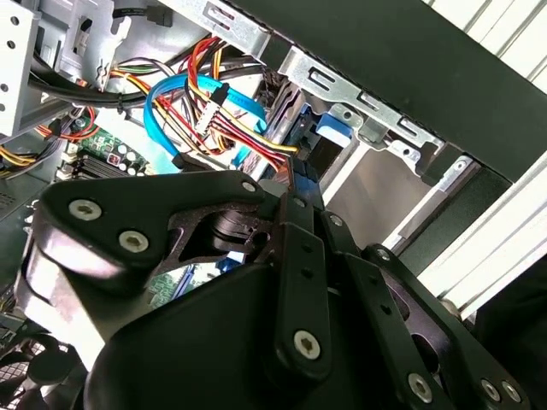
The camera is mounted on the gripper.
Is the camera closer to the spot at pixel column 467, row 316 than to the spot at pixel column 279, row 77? no
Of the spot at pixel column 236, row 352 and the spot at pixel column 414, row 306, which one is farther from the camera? the spot at pixel column 414, row 306
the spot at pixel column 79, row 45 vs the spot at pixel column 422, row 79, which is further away the spot at pixel column 79, row 45
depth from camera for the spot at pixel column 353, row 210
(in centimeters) 28.7 centimeters
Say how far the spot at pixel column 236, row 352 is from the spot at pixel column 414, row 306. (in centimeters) 6.6 centimeters
